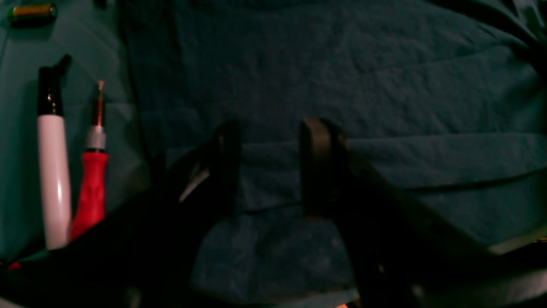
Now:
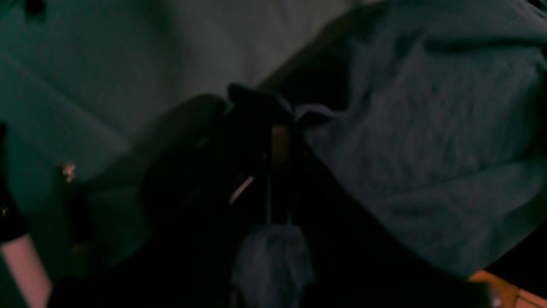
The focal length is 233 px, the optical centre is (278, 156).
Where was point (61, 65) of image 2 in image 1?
[112, 36]
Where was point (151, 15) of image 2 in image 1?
[163, 13]
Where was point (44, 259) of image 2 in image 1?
[71, 144]
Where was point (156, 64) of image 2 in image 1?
[162, 37]
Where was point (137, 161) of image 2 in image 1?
[140, 90]
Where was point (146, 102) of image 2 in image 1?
[152, 57]
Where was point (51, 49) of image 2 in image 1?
[109, 29]
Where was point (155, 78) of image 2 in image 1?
[160, 44]
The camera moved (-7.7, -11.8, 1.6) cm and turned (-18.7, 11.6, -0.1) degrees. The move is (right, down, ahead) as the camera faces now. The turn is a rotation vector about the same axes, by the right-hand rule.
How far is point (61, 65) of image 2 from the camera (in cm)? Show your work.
Match in image 1: (112, 36)
Lens distortion: small
With the camera's turn undone = (112, 36) rotated by (18.7, -11.6, 0.1) degrees = (-51, -138)
Parallax in y = -138 - 65 = -203 px
Pixels from centre = -138 - 156 = -294 px
Depth = (focal length * move down - pixels from centre * move ahead) / parallax = (233 * (-11.8) - (-294) * 1.6) / (-203) = (-2749.4 - (-470.4)) / (-203) = -2279 / (-203) = 11.2 cm
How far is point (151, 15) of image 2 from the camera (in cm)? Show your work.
Match in image 1: (163, 13)
Lens distortion: small
With the camera's turn undone = (163, 13) rotated by (18.7, -11.6, 0.1) degrees = (36, -169)
Parallax in y = -169 - 15 = -184 px
Pixels from centre = -169 - 156 = -325 px
Depth = (focal length * move down - pixels from centre * move ahead) / parallax = (233 * (-11.8) - (-325) * 1.6) / (-184) = (-2749.4 - (-520)) / (-184) = -2229.4 / (-184) = 12.1 cm
